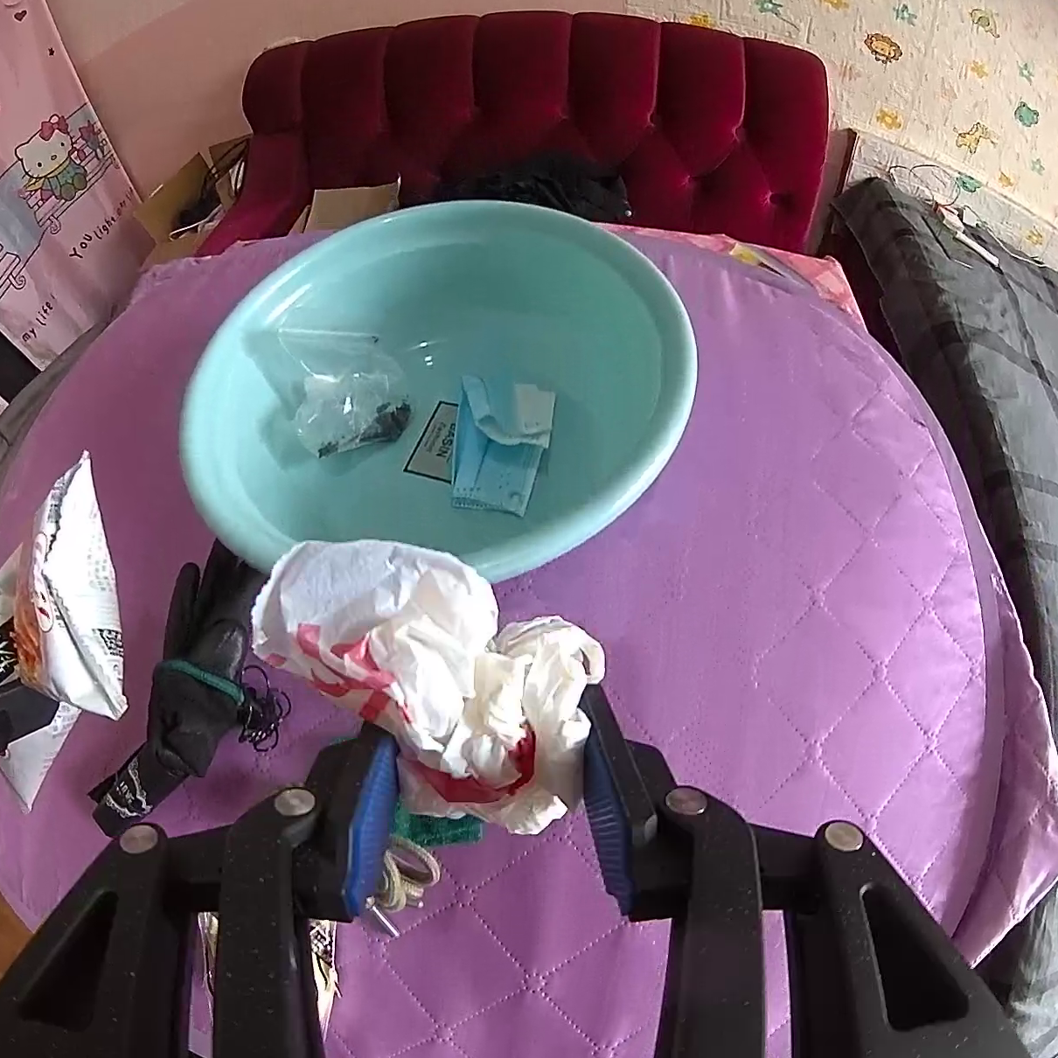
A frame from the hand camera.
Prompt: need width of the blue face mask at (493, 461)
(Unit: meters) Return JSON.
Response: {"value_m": 0.054}

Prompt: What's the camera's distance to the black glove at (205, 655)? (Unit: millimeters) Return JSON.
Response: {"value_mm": 254}

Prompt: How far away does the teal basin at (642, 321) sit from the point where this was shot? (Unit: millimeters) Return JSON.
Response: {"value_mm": 258}

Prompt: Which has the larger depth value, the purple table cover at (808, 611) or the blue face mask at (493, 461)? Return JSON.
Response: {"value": "blue face mask"}

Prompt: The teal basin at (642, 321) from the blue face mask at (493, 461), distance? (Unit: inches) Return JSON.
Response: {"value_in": 4.6}

